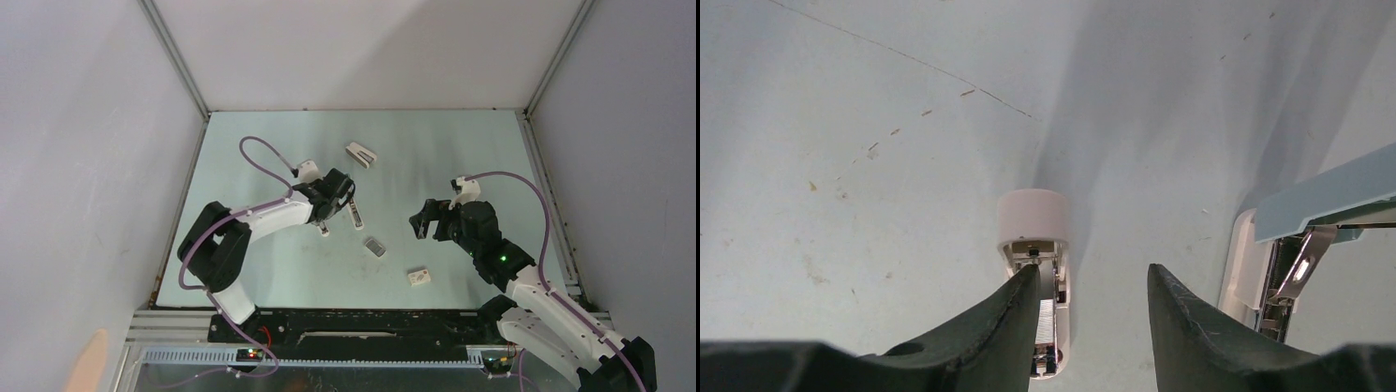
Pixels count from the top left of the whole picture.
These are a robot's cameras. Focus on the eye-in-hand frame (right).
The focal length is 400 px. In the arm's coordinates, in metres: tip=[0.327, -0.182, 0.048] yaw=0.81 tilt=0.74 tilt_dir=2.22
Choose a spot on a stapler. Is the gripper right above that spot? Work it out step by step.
Stapler: pixel (1374, 179)
Going straight down, the gripper lands at: (1081, 250)
Offset right in the picture ~ 0.079 m
Offset up in the picture ~ 0.036 m
Picture right, in the arm's axes = (cos(yaw), sin(yaw)) = (cos(0.81), sin(0.81)) = (0.689, 0.724)
Picture up, in the arm's axes = (-sin(yaw), cos(yaw)) = (-0.724, 0.689)
Move = offset right * picture right + offset up * picture up = 0.079 * (0.689, 0.724) + 0.036 * (-0.724, 0.689) = (0.028, 0.082) m
Goal = tip + move = (0.327, -0.182) + (0.028, 0.082) = (0.355, -0.100) m
Distance to move = sqrt(0.028**2 + 0.082**2) = 0.087 m
Lined up (within 0.02 m)? 0.087 >= 0.02, so no
